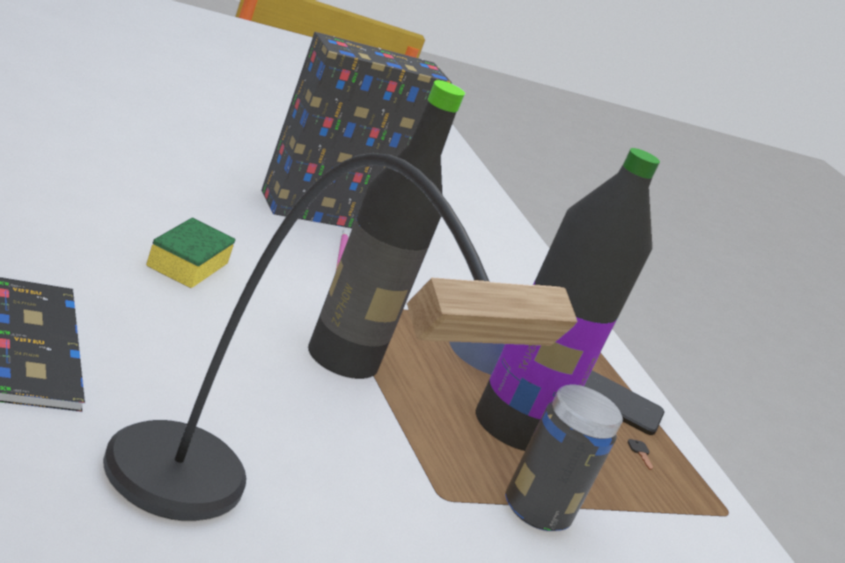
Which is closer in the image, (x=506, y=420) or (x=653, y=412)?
(x=506, y=420)

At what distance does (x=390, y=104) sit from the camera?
1.44 meters

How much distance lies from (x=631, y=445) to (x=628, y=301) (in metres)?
2.90

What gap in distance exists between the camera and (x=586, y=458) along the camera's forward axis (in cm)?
104.0

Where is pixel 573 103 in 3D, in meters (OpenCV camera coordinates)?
(0.782, -0.923, 6.235)

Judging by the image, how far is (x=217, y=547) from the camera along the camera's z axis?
2.976 ft

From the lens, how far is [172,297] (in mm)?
1204

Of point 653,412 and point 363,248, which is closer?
point 363,248

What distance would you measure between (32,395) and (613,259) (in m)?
0.52

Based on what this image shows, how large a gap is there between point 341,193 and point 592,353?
0.46m

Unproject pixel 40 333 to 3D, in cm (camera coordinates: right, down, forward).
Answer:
(-33.3, 4.6, 104.9)

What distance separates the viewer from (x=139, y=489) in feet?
2.97

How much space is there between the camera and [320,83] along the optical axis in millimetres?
1392

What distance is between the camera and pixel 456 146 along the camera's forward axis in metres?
1.95

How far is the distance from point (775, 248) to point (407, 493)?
4.53 m

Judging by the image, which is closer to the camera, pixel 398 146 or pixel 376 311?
pixel 376 311

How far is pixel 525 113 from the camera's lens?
18.799 ft

